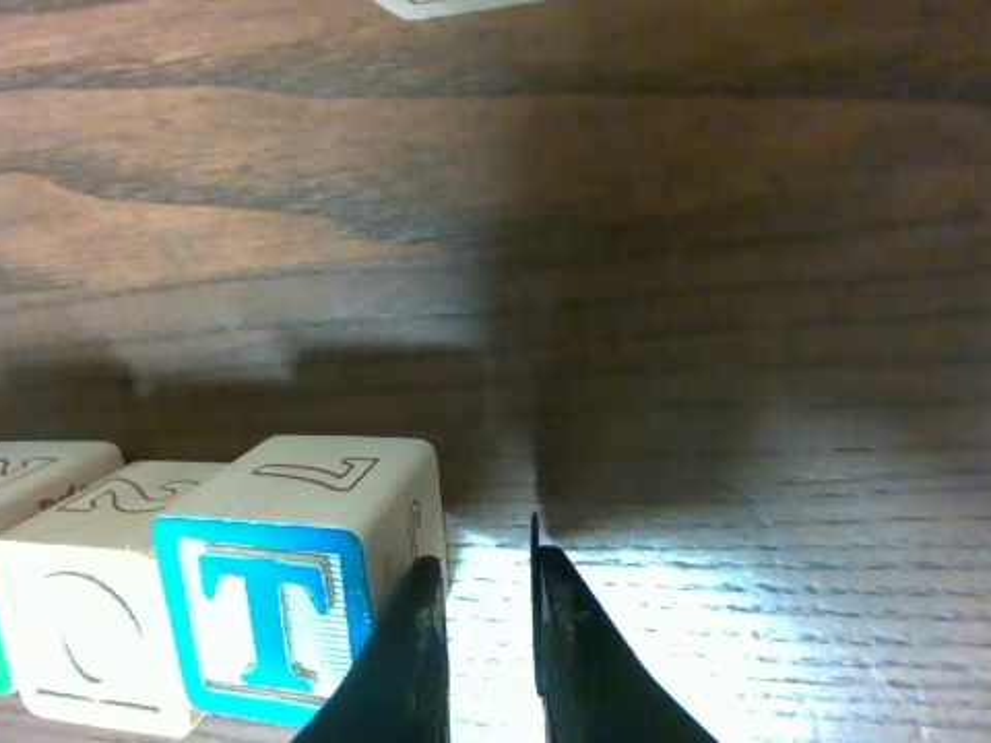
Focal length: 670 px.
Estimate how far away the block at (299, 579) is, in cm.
8.6
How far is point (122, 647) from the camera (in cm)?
9.2
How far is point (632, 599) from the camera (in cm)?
10.5
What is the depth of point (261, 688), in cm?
8.7
